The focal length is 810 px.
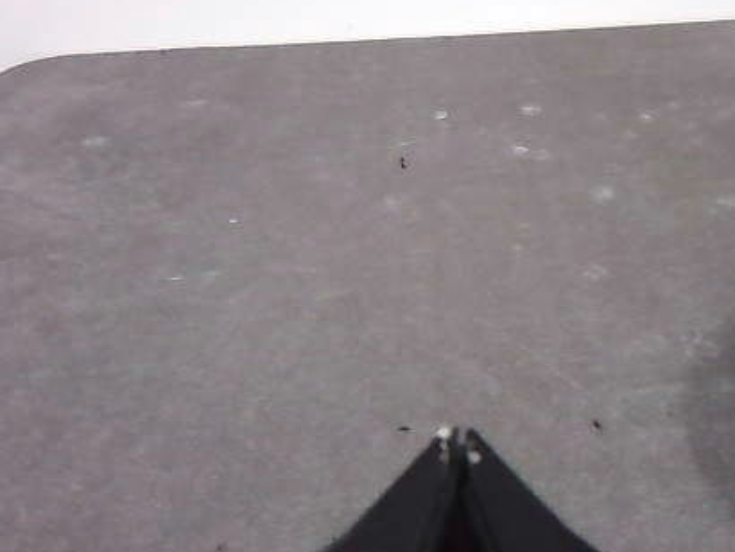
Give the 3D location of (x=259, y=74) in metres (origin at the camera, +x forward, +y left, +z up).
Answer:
(0.700, 0.089, 0.169)

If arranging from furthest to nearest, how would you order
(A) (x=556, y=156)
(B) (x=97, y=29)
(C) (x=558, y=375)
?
1. (B) (x=97, y=29)
2. (A) (x=556, y=156)
3. (C) (x=558, y=375)

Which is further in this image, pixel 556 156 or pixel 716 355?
pixel 556 156

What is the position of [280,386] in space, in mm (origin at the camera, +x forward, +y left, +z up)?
(340, 35, -46)

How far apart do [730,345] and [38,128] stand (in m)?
0.507

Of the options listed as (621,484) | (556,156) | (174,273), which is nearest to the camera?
(621,484)

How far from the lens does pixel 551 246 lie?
1.369ft

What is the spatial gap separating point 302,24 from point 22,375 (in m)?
0.491

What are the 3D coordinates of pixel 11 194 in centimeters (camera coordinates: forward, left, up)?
(52.7, 21.5, 4.9)

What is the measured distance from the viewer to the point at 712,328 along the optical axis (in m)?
0.345

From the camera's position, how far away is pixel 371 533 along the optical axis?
9.5 cm

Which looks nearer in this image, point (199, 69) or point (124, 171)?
point (124, 171)

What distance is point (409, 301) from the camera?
384mm

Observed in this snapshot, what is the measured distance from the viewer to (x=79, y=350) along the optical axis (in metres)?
0.375

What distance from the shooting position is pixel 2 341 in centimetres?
38.8

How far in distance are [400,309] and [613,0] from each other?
496mm

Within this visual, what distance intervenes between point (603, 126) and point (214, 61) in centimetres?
35.6

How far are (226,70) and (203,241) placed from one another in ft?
0.985

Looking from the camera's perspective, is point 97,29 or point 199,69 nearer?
point 199,69

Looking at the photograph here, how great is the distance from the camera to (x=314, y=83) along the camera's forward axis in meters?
0.667

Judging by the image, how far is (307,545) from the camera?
26.8 cm

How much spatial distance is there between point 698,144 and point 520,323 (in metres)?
0.234

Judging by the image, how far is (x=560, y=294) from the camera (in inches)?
14.90
